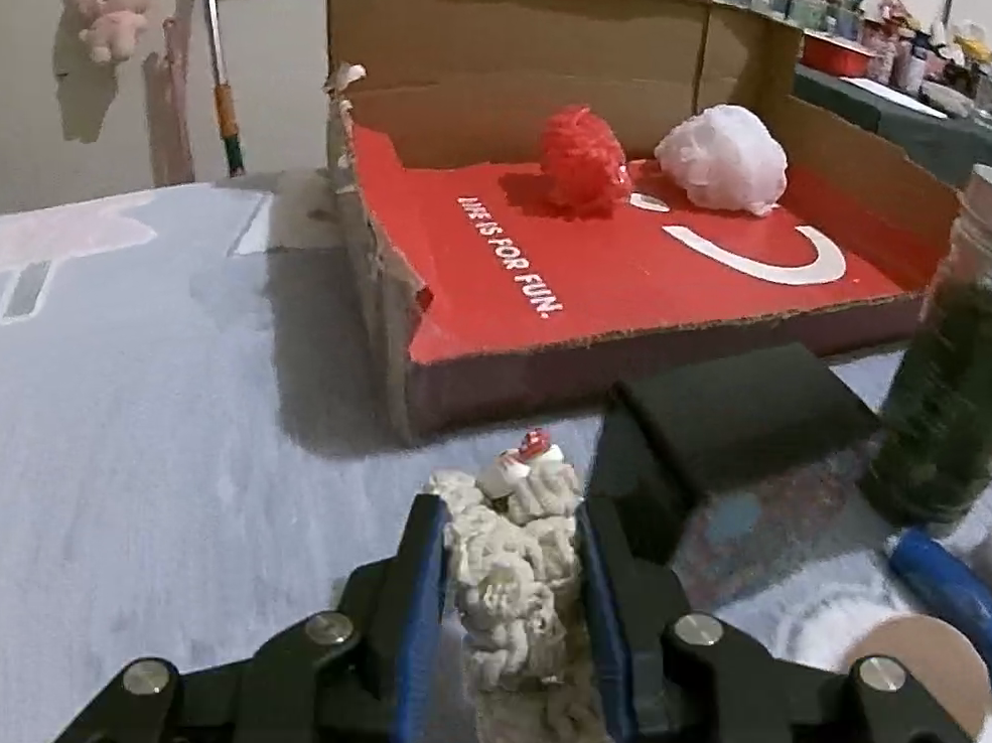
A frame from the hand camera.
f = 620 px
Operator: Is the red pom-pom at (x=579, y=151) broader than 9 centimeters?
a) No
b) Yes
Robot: a
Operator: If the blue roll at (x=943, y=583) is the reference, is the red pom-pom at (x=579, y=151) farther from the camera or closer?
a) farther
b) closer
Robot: a
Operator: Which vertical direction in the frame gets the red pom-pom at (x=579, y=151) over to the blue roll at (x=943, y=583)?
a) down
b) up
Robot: a
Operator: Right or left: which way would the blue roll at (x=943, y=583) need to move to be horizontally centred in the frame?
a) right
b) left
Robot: b
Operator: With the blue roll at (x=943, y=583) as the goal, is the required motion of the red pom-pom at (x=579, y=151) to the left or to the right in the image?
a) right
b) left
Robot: a
